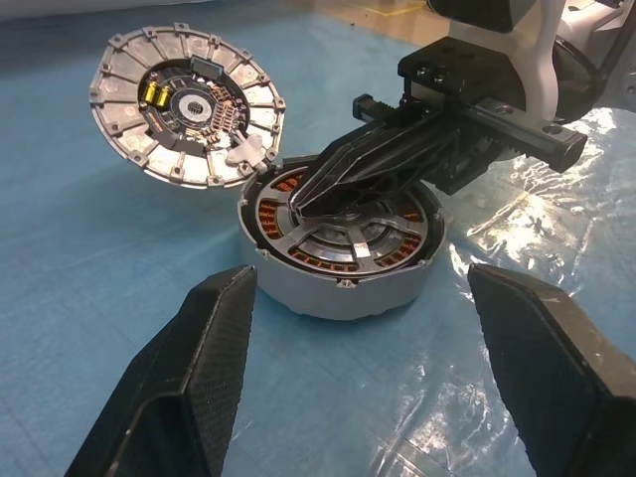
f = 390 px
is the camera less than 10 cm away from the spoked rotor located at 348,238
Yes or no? No
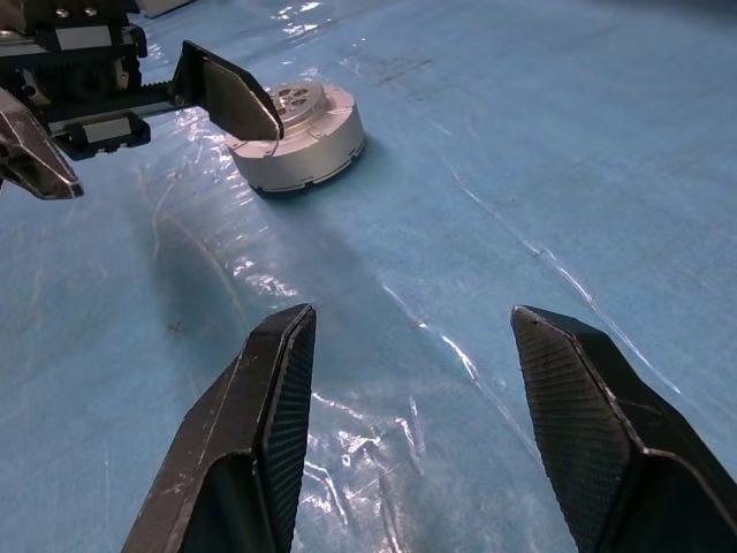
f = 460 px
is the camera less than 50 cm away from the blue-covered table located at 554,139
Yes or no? Yes
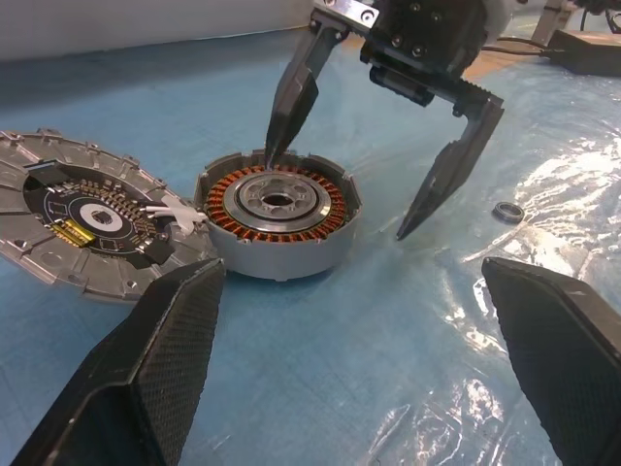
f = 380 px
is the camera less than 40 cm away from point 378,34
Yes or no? Yes
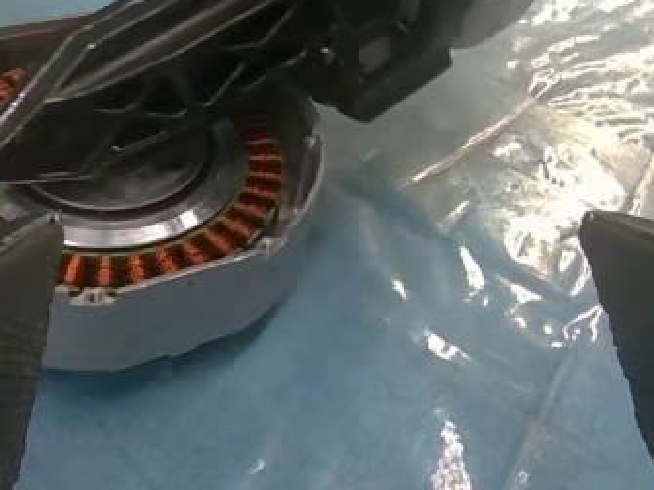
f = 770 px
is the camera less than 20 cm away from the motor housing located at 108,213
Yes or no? Yes
